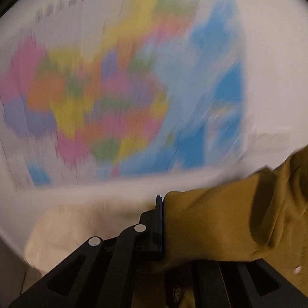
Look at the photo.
what depth is the coloured wall map at (114, 95) at 32.2cm.
what depth is the point at (77, 119) at 33.5cm.
what depth is the point at (196, 121) at 37.3cm.
what depth is the point at (78, 212) at 37.8cm.
what depth is the point at (108, 131) at 36.0cm.
